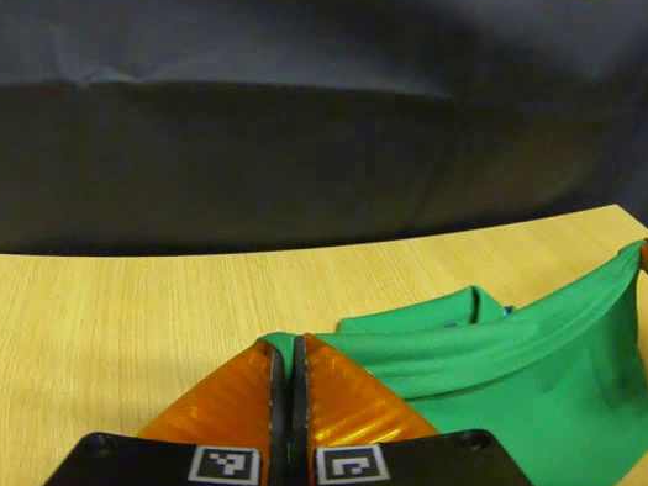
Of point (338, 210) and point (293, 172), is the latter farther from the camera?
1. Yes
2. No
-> 2
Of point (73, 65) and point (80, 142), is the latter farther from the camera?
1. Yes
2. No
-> 1
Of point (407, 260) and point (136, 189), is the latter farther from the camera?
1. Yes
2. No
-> 2
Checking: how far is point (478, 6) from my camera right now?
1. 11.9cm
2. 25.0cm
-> 2
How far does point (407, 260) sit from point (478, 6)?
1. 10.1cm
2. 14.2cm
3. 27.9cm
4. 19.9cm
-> 3
